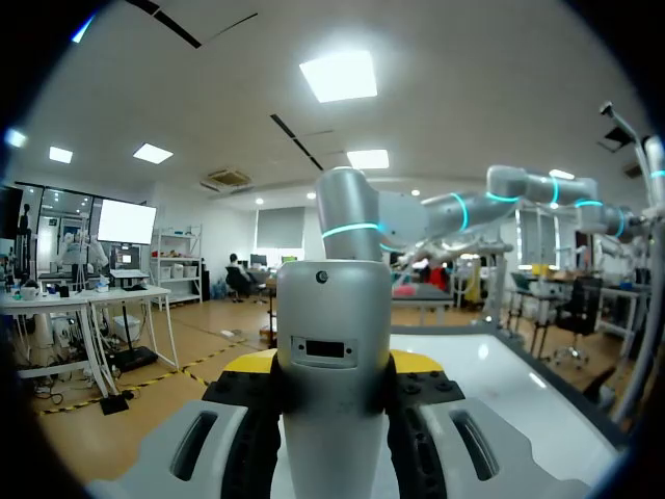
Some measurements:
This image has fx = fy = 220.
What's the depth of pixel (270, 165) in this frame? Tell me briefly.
The camera sees pixel (270, 165) at a depth of 11.3 feet.
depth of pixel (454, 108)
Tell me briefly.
From where the picture was taken, pixel (454, 108) is about 5.7 feet away.
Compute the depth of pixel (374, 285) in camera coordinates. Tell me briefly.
Relative to the camera, pixel (374, 285) sits at a depth of 0.3 feet.
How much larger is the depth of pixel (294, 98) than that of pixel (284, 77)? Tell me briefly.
Relative to pixel (284, 77), pixel (294, 98) is further back by 1.1 feet.
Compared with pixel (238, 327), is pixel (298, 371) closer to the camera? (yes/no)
yes
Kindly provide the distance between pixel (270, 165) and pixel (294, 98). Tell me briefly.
The estimated distance from pixel (294, 98) to pixel (270, 165) is 5.9 feet.
